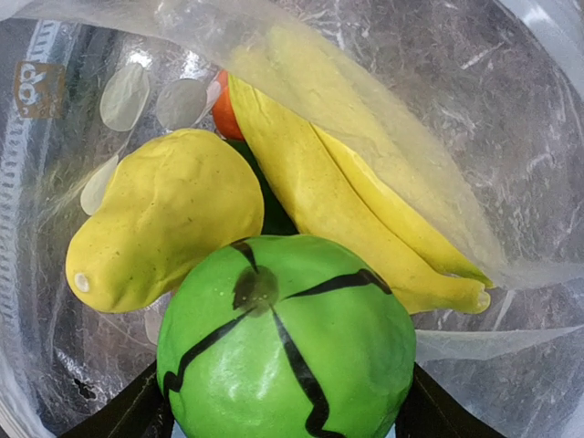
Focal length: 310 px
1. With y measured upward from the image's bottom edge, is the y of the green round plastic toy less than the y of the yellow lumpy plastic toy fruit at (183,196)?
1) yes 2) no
1
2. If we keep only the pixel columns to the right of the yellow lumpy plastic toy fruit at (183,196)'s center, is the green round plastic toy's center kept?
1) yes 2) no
1
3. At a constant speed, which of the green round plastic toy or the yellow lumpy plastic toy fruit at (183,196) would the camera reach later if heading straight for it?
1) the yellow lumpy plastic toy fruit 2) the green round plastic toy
1
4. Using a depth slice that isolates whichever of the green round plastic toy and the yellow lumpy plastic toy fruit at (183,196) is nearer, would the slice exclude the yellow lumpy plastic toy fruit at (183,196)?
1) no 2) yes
2
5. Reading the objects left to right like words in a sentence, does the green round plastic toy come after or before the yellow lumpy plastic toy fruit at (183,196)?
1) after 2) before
1
